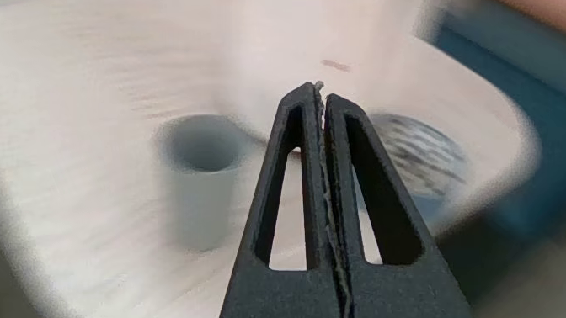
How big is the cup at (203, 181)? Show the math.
Physical span ≈ 13.1 cm
Opposite edges: (203, 115), (203, 251)
Apparent span = 251 − 115 = 136 px
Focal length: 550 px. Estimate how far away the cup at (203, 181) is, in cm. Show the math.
Depth = focal length × physical span ÷ apparent span = 550 × 13.1 ÷ 136 = 53.0 cm
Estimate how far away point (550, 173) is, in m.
1.135
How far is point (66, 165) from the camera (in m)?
0.606
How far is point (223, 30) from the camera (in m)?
0.853
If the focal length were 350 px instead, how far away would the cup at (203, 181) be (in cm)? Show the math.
Depth = focal length × physical span ÷ apparent span = 350 × 13.1 ÷ 136 = 33.7 cm
